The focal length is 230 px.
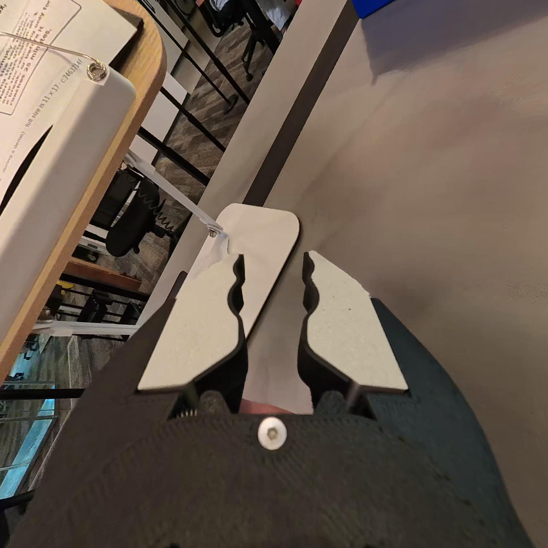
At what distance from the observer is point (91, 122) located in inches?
5.44

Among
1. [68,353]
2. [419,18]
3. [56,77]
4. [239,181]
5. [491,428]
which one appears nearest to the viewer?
[491,428]

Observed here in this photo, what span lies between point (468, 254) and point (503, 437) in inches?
3.77

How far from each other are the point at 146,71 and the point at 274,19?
9.156ft

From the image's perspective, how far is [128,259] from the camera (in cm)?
294.1

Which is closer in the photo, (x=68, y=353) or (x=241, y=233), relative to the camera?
(x=241, y=233)

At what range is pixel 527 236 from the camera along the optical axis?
0.416 feet

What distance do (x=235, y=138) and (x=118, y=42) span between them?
28.4 centimetres

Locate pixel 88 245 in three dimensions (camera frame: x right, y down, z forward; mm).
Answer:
(-2620, -401, 3244)

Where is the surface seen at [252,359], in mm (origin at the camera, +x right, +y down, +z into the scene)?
(-20, 81, 217)

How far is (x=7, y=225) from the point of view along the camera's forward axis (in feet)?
0.405

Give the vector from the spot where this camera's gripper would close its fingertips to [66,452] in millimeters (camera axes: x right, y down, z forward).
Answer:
(-45, 49, -93)

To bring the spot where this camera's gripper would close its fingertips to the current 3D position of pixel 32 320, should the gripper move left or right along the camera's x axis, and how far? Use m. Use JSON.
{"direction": "left", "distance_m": 0.155}

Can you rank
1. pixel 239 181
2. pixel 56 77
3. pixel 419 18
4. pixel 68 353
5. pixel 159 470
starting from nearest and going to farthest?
pixel 159 470
pixel 56 77
pixel 419 18
pixel 239 181
pixel 68 353

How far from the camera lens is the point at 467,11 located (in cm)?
20.0

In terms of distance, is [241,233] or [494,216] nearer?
[494,216]

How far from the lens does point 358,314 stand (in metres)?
0.084

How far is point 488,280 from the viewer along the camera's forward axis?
0.429ft

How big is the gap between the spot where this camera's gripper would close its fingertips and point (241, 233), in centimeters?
16.0

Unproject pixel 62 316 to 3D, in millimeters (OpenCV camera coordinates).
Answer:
(-3576, 723, 3895)

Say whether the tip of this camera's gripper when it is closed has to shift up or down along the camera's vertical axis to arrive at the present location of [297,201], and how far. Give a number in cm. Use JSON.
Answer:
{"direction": "up", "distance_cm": 7.0}

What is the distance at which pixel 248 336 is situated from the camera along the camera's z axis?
0.755 feet

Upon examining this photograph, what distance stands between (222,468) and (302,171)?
10.84 inches

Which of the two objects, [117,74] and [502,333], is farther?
[117,74]

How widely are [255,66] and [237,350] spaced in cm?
340.9

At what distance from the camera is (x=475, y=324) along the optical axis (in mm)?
128

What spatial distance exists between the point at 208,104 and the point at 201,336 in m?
4.009
